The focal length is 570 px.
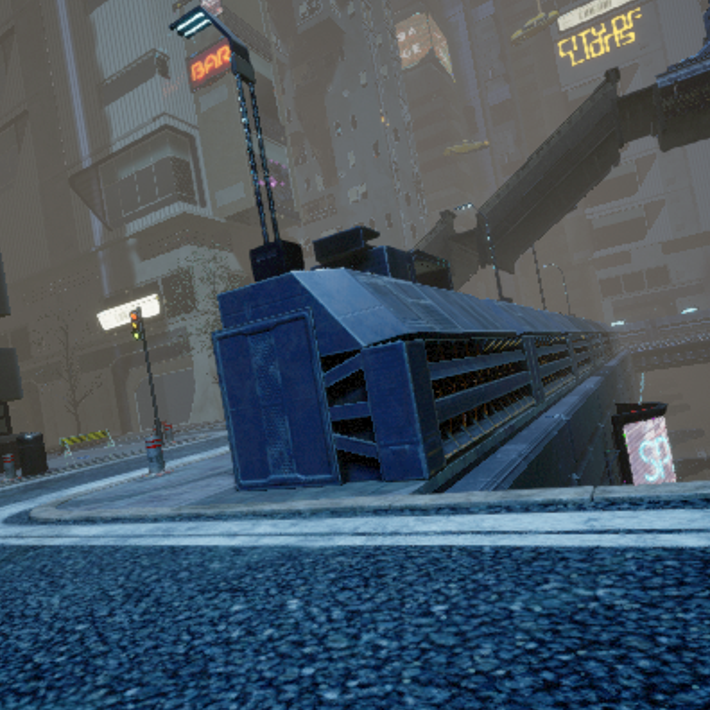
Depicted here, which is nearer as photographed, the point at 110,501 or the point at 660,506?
the point at 660,506

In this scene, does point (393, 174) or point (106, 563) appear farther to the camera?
point (393, 174)

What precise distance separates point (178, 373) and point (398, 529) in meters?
31.2

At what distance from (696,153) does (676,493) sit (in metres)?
89.3

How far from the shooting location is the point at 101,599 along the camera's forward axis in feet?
9.19

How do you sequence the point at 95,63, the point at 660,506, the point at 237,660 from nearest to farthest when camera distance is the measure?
the point at 237,660 < the point at 660,506 < the point at 95,63

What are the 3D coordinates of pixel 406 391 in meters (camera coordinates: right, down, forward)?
(0.39, 0.32, 4.88)

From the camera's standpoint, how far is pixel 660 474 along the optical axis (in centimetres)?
3850

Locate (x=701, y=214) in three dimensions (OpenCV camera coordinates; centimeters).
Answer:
(4220, -1726, 7905)

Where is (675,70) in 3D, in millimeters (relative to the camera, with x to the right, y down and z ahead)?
(10567, -9559, 21553)

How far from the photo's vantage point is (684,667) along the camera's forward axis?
165 cm

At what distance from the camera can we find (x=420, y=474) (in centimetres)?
485

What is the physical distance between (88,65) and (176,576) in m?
40.5

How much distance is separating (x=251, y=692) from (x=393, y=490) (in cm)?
295

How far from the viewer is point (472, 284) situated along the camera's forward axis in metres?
73.7

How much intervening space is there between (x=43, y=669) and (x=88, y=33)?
42.0 m

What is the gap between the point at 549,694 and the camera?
5.17 feet

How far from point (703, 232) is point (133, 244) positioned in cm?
7195

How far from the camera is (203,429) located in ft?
75.2

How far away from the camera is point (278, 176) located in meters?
37.7

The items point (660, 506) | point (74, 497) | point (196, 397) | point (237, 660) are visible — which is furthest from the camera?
point (196, 397)

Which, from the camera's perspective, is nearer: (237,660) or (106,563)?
(237,660)

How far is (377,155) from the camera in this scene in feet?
161
